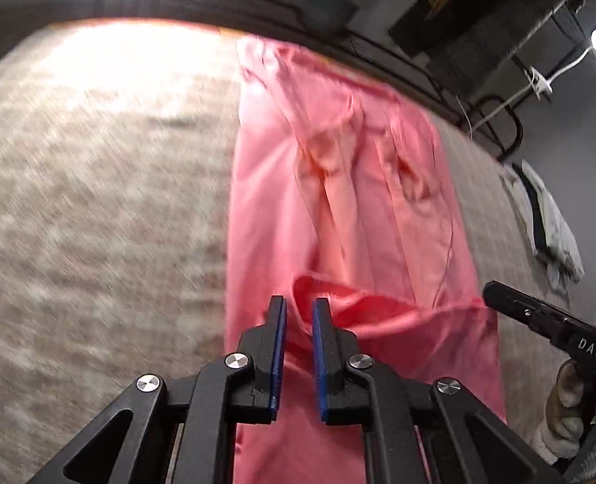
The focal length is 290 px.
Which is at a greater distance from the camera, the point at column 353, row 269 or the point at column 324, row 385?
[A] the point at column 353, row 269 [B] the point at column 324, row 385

[A]

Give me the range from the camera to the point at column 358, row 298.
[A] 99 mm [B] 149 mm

[B]

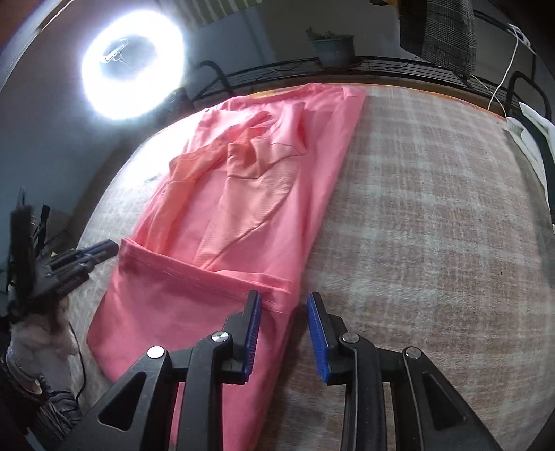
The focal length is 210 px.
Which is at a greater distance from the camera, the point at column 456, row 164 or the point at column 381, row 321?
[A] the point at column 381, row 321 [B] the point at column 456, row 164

[B]

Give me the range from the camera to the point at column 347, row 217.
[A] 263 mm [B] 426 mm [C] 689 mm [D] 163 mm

[D]

